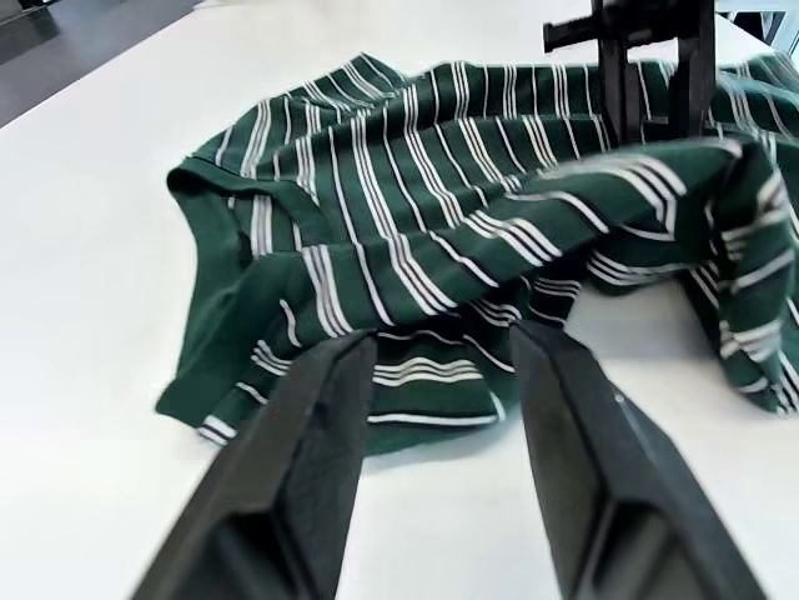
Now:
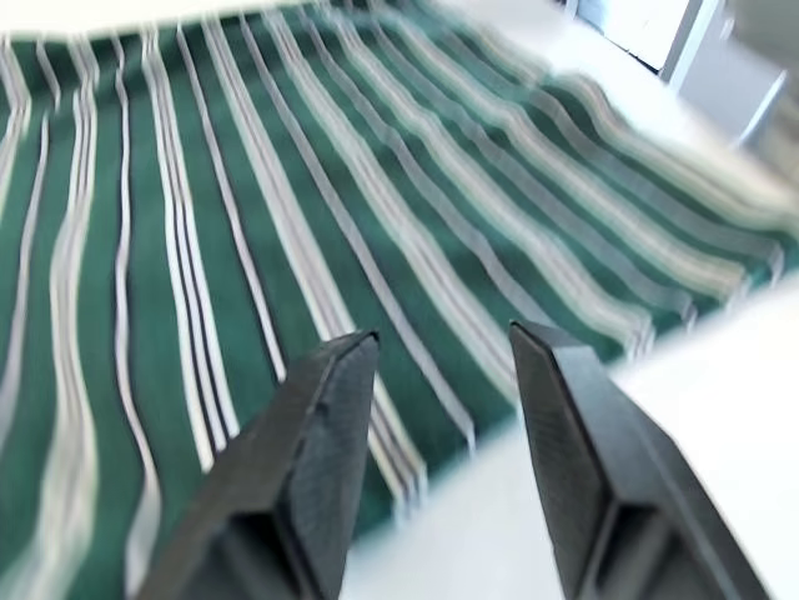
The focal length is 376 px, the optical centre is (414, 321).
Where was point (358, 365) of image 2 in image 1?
on the gripper
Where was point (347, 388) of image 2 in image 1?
on the gripper
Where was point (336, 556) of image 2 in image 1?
on the gripper
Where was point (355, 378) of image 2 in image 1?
on the gripper
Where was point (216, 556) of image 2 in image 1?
on the gripper
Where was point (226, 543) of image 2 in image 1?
on the gripper
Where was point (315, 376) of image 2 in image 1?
on the gripper
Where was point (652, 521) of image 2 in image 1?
on the gripper
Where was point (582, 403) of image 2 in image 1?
on the gripper
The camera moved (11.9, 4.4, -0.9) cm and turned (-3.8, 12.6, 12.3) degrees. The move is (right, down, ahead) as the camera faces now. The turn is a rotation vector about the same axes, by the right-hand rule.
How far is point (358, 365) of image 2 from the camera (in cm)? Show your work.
In image 1: it moves with the camera, so can't triangulate
Depth by eye ≈ 8.1 cm
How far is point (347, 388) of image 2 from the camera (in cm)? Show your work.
In image 1: it moves with the camera, so can't triangulate
Depth by eye ≈ 7.4 cm
